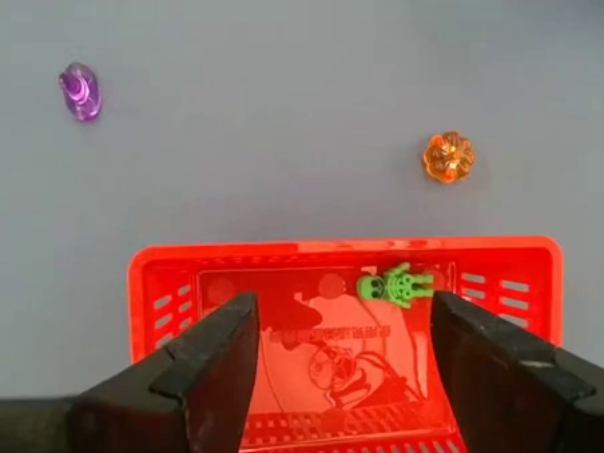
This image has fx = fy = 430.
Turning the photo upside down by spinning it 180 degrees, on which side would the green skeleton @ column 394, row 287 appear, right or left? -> Left
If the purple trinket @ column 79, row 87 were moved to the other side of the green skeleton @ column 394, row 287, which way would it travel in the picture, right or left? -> Right
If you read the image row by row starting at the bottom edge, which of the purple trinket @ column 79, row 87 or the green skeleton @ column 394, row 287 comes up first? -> The green skeleton
